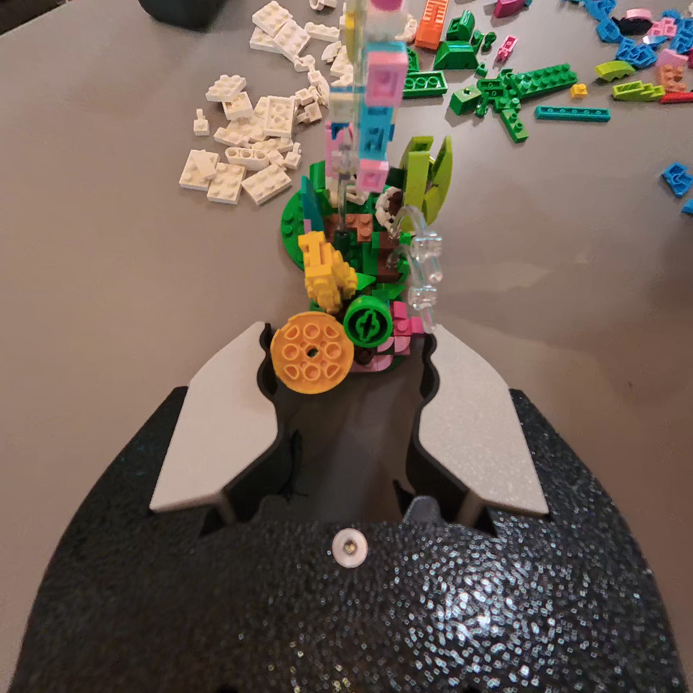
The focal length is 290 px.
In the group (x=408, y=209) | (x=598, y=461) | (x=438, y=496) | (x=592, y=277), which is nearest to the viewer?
(x=438, y=496)

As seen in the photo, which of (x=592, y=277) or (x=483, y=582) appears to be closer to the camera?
(x=483, y=582)

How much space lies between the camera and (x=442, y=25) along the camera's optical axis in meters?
0.192

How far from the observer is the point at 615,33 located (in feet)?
0.686

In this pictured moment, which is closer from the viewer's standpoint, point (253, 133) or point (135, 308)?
point (135, 308)

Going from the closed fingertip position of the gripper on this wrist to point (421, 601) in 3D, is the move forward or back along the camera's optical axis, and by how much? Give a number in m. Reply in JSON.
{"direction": "back", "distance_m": 0.100}

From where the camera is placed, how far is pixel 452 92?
193 millimetres

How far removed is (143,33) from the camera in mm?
195

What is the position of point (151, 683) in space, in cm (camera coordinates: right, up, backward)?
(-2.5, -4.2, -3.7)

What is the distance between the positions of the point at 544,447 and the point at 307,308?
113mm

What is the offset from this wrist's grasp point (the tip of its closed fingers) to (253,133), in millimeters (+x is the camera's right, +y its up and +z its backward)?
(-56, 118, -30)

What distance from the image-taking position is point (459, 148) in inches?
7.12

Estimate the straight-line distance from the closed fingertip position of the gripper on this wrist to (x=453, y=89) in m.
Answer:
0.183

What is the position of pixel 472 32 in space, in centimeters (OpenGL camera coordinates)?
(8.8, 22.0, -20.3)

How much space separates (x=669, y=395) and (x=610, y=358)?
0.104ft

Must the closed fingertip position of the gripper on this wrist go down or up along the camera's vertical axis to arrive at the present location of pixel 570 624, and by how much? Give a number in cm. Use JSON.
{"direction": "down", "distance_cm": 4.9}

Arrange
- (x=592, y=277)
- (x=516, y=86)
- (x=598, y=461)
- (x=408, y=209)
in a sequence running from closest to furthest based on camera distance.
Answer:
(x=408, y=209) → (x=598, y=461) → (x=592, y=277) → (x=516, y=86)

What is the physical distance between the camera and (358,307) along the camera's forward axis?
95 millimetres

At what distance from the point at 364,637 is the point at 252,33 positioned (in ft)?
1.014

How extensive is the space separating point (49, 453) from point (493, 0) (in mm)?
400

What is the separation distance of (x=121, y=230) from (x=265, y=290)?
0.086 metres

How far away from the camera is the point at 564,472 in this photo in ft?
0.216

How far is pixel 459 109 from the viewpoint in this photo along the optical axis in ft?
0.603

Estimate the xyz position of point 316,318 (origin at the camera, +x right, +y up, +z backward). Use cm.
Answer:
(-1.1, 1.0, -10.8)

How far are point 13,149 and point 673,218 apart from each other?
386 millimetres

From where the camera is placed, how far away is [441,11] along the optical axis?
0.204 m
